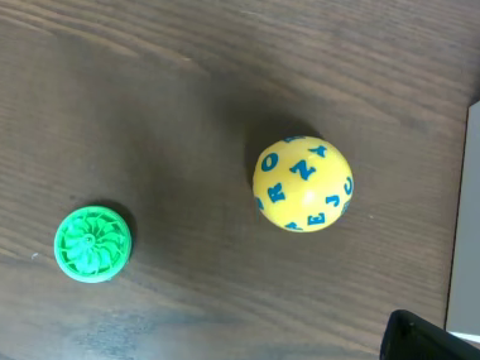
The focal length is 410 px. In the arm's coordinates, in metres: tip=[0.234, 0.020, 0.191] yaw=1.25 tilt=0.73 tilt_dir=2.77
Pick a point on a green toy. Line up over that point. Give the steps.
Green toy: pixel (92, 236)
Going straight down, the gripper lands at: (164, 313)
Gap right in the image ≈ -0.049 m
Gap up in the image ≈ 0.050 m
Image right, in the arm's axes = (cos(yaw), sin(yaw)) = (cos(1.25), sin(1.25)) = (0.315, 0.949)
Image up, in the arm's axes = (-sin(yaw), cos(yaw)) = (-0.949, 0.315)
Move = gap right × image right + gap up × image up = -0.049 × (0.315, 0.949) + 0.050 × (-0.949, 0.315) = (-0.063, -0.031) m
Goal = tip + move = (0.234, 0.020) + (-0.063, -0.031) = (0.171, -0.011) m
Length of the move = √((-0.063)² + (-0.031)²) = 0.070 m
Lined up before the move (within 0.02 m)? 0.070 ≥ 0.02, so no
